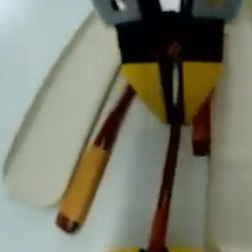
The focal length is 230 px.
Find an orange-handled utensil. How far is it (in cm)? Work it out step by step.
Position in the image: (85, 174)
Endpoints: (83, 152), (108, 162)
Apparent size = √((108 − 83)² + (162 − 152)²) = 27 px
Physical size ≈ 1.6 cm
Depth = focal length × physical size / apparent size = 230 × 1.6 / 27 = 13.6 cm
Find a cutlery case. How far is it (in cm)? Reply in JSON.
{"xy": [56, 123], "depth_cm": 14.9}
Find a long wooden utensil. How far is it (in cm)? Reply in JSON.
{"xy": [163, 183], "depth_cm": 12.9}
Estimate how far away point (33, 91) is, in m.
0.162
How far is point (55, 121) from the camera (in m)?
0.150
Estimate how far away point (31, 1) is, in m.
0.218
